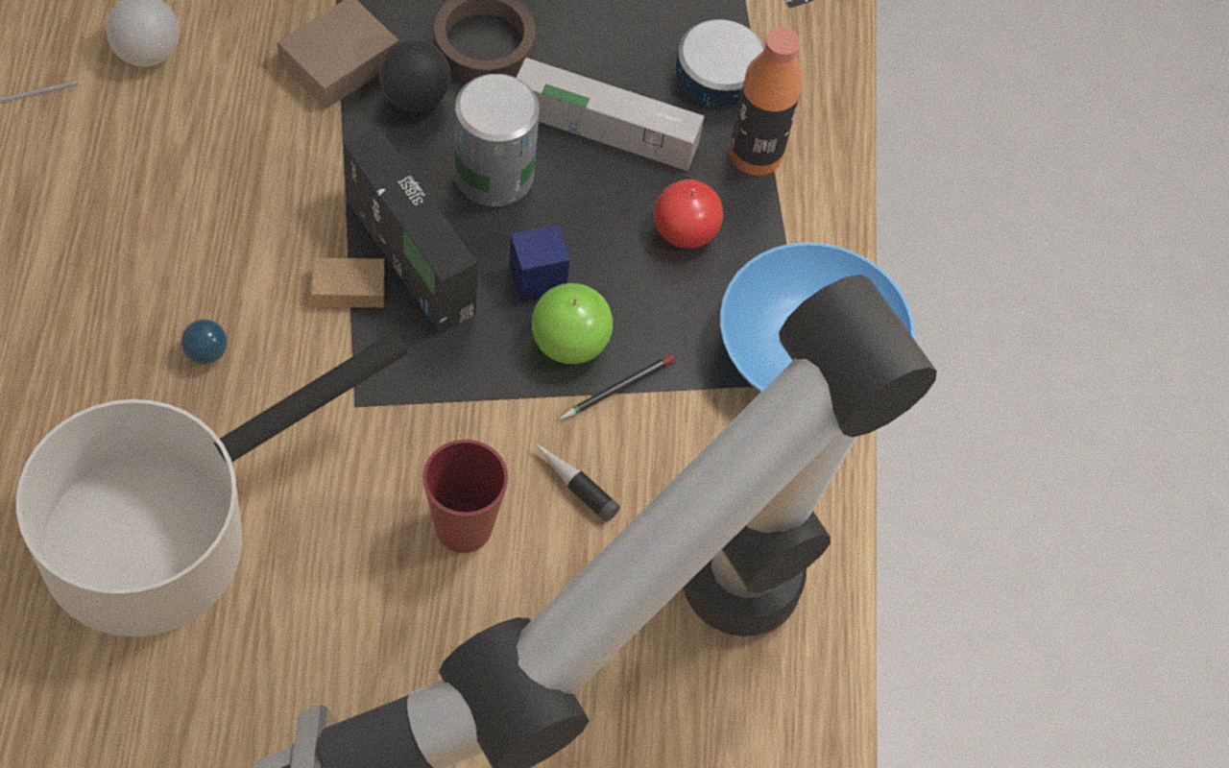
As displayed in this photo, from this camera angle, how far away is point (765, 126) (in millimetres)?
1838

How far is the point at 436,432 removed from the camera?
1.747m

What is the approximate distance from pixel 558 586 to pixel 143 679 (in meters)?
0.344

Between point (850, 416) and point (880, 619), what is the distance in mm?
1022

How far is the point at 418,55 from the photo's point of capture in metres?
1.858

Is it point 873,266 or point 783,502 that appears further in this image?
point 873,266

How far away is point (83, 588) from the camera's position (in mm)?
1550

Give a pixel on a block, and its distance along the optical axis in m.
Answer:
(538,261), 1.775 m

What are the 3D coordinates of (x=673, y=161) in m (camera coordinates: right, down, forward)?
(0.055, -0.209, 1.896)

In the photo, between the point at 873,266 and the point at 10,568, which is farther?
the point at 873,266

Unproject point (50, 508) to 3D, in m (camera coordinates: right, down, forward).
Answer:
(-0.467, 0.103, 1.670)

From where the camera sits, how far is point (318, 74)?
1880 mm

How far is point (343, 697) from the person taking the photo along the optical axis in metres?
1.624

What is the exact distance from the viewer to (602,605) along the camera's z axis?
140.5 cm

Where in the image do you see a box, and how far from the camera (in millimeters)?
(336, 52), 1895 millimeters

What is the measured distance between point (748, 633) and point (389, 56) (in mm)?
634

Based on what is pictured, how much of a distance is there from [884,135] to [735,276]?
966 mm

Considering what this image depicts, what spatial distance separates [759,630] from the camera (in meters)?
1.665

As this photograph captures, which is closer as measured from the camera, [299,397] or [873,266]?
[299,397]
